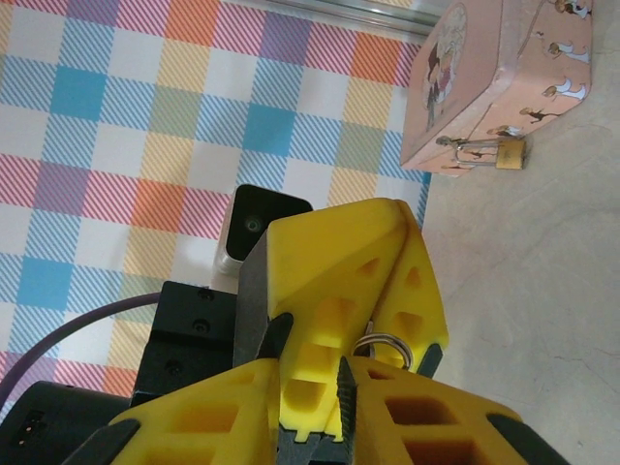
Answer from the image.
Q: left or right of the gripper, the key?
A: Easy: right.
Q: How far should the hand move laterally to line up with the tin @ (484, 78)? Give it in metres.
A: I'd say 0.16 meters to the right.
Q: Moving forward 0.13 meters along where it's aimed, does the hand stay short of the tin?
A: Yes
Q: For the tin, give the up-or-down offset from the gripper's boresight in the wrist image. Give it in metres.
A: That's 0.05 meters up, gripper frame.
